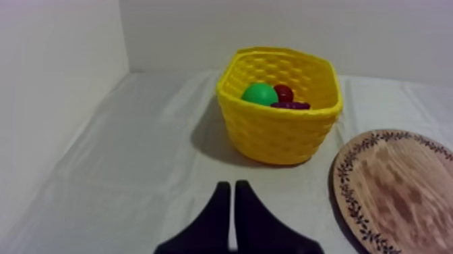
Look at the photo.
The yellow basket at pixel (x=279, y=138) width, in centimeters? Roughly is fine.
About 17 cm.

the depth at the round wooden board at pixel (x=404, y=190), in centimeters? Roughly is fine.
About 32 cm.

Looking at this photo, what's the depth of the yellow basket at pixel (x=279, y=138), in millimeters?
About 348 mm.

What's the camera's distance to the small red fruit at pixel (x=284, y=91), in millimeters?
About 499 mm.

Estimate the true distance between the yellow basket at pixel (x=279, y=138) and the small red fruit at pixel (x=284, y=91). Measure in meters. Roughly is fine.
About 0.18 m.

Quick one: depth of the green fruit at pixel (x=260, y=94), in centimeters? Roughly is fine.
About 45 cm.

